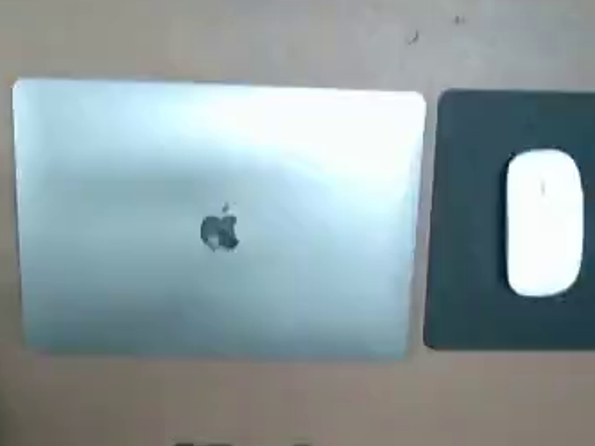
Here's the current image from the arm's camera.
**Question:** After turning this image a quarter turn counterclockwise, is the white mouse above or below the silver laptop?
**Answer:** Above

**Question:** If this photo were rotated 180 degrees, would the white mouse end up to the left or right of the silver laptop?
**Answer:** Left

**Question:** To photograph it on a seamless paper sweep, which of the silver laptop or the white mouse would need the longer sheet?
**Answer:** The silver laptop

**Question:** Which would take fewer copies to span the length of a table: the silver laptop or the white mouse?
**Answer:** The silver laptop

